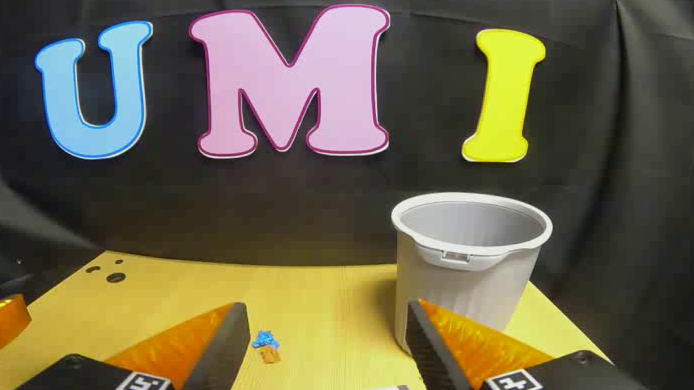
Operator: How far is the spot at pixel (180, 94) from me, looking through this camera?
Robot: Around 56.1 cm.
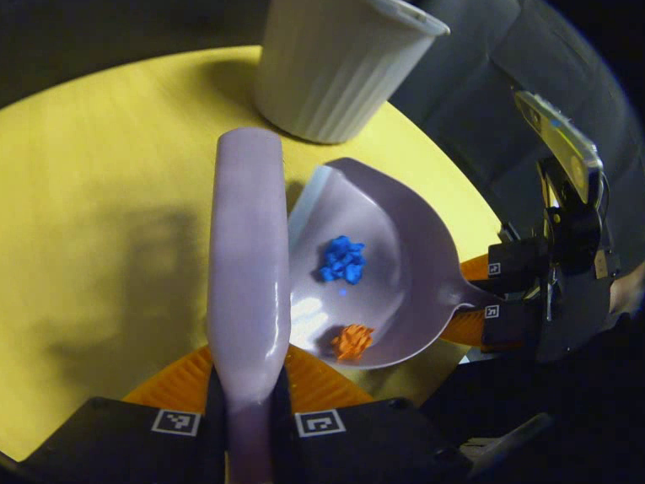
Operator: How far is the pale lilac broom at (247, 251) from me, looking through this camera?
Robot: Around 11.4 cm.
